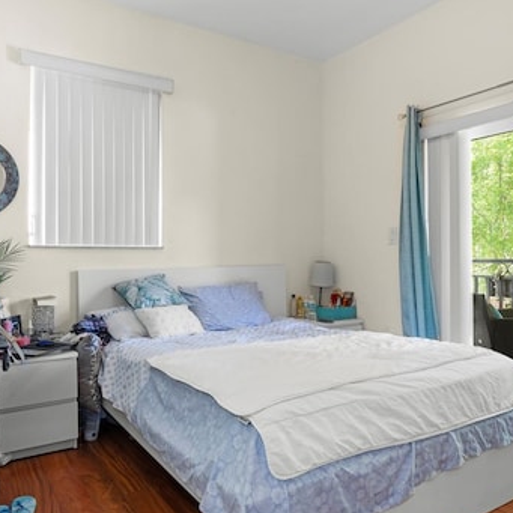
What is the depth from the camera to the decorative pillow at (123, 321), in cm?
312.3
